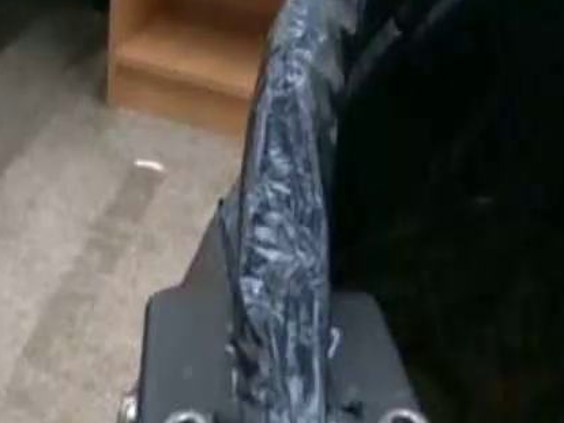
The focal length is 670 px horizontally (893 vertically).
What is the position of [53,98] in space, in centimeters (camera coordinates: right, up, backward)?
(-36.7, 13.7, -104.3)

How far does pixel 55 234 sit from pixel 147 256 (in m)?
0.118

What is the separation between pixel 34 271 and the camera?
746mm

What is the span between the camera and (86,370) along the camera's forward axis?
659 millimetres

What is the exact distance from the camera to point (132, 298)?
745mm

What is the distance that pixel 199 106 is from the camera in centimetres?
105.0

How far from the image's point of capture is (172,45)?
1098mm

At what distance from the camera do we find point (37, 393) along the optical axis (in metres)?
0.622

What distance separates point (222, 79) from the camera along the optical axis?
1.037 metres

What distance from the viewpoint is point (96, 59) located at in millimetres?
1179

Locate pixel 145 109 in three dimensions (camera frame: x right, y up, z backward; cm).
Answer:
(-22.3, 12.3, -106.6)

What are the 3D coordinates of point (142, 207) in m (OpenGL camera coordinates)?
(-0.188, 0.004, -0.877)

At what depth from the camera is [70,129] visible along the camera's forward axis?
3.229ft
